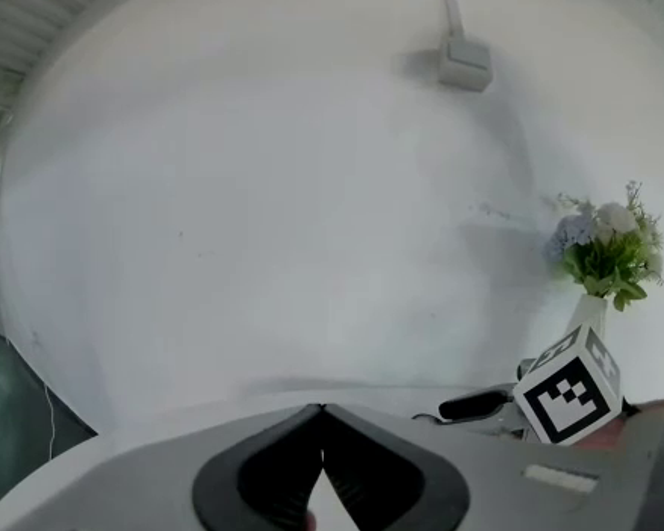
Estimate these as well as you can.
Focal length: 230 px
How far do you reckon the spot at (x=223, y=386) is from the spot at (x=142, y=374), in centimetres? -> 28.6
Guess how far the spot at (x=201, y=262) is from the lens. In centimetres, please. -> 41.6
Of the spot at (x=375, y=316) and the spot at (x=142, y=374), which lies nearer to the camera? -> spot at (x=375, y=316)
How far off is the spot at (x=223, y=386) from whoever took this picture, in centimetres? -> 42.2
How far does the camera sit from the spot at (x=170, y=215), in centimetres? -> 42.4
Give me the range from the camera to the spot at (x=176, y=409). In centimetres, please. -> 45.1
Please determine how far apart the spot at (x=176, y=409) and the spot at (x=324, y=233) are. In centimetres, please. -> 58.8
